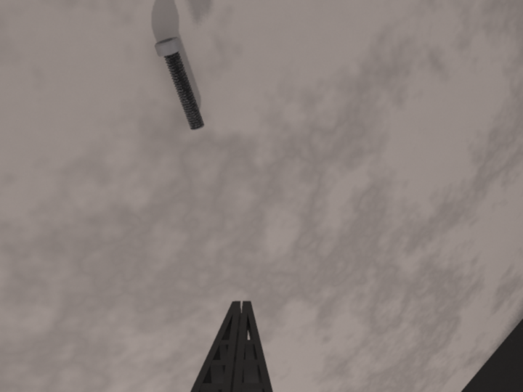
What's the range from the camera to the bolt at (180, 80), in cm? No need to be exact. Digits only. 15
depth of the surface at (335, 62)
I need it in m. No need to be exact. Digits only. 0.18
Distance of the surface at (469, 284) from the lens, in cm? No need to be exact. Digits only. 31
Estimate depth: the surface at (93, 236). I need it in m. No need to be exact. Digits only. 0.16
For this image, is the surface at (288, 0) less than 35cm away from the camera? yes
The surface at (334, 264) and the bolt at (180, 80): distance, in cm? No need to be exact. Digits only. 14
